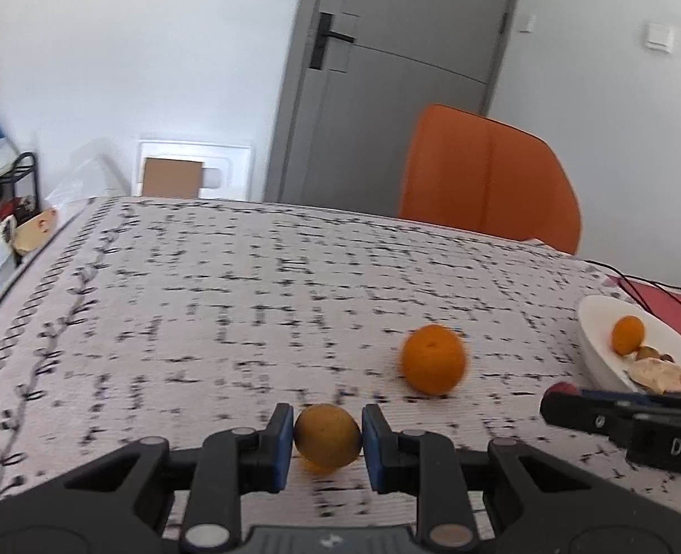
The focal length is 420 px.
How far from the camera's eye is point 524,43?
55.35 inches

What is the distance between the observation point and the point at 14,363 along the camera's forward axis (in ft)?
0.59

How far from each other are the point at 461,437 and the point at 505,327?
143mm

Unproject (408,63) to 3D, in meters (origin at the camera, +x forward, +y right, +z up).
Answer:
(1.524, 0.278, 0.872)

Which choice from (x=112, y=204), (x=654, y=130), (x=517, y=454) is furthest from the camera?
(x=654, y=130)

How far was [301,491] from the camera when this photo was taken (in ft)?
0.55

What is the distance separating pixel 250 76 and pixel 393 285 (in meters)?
1.40

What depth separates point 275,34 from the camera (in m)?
1.38

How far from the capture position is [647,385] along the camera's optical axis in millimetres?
285

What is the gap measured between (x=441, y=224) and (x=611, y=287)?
0.34 metres

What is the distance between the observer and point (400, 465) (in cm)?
9.4

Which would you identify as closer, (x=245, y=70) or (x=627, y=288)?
(x=627, y=288)

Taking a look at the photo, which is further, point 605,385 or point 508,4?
point 508,4

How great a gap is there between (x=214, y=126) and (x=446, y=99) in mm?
963

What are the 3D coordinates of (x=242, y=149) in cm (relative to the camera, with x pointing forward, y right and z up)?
(155.9, -38.3, 50.5)

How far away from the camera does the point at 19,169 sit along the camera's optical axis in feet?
4.13

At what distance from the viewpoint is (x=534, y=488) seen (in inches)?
2.63

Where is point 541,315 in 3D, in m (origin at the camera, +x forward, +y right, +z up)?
(0.371, 0.196, -0.034)

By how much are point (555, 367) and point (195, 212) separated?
0.37 meters

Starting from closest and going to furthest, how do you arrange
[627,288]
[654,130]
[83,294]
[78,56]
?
1. [83,294]
2. [627,288]
3. [654,130]
4. [78,56]

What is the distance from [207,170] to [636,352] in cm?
155.6

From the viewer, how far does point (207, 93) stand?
1443 mm

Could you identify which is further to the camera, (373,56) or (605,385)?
(373,56)
